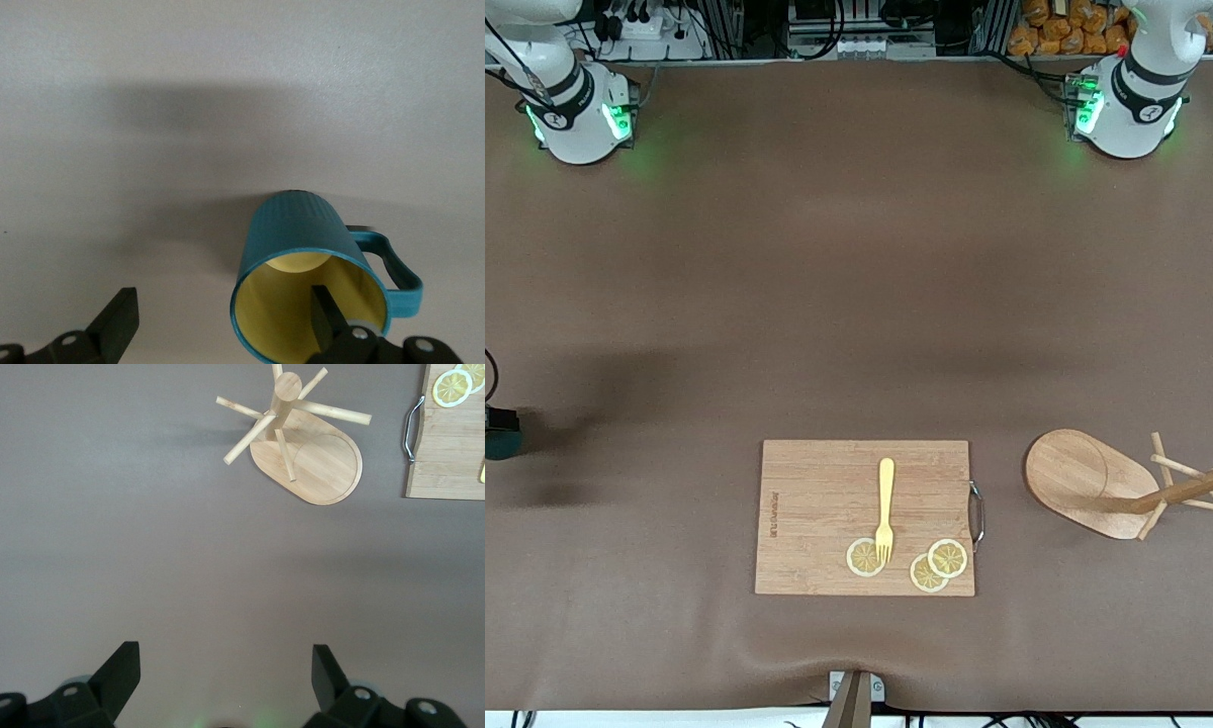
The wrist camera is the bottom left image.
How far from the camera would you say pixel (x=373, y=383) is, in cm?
51.8 centimetres.

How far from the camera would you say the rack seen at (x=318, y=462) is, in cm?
54.4 centimetres.

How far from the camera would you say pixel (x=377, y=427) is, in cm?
53.4 centimetres.

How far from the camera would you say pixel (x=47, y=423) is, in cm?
55.1 centimetres.

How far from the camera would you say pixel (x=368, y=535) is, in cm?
58.0 centimetres.

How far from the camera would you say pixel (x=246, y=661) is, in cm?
65.6 centimetres.

